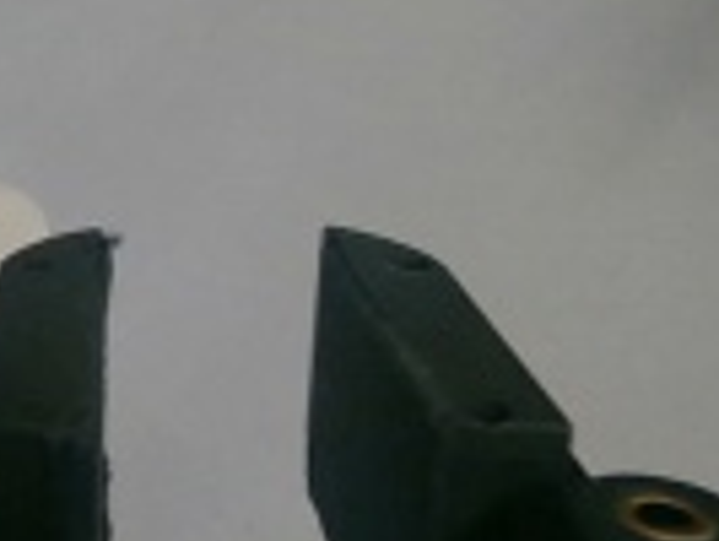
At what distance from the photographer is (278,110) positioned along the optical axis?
1.034 feet

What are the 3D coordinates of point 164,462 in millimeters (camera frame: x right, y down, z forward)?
(-41, 41, 247)

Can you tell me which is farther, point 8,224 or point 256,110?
point 256,110

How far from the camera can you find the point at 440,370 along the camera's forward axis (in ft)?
0.282

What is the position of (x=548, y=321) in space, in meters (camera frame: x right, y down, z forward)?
(0.044, 0.012, 0.302)

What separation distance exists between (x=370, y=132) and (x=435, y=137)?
1.8 cm

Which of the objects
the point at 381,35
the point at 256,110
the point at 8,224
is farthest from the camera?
the point at 381,35

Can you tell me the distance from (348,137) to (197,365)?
0.278ft

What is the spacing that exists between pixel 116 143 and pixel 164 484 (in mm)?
93

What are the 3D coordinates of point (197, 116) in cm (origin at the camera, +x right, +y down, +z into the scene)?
(-4.3, -4.0, 30.4)

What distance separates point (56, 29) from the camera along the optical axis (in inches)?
12.06

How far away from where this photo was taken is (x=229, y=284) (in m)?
0.278

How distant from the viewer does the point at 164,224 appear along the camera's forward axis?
28.2 centimetres

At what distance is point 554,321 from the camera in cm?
30.3

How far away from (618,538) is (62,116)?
0.240 metres

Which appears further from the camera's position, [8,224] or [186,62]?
[186,62]

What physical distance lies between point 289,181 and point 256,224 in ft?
0.059

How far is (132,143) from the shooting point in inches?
11.53

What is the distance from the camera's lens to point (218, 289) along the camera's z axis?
10.87 inches

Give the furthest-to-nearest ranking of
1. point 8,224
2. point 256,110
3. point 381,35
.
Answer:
point 381,35 > point 256,110 > point 8,224

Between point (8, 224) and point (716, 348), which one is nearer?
point (8, 224)

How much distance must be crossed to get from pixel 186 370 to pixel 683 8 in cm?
21.6

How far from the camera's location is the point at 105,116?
29.5 centimetres
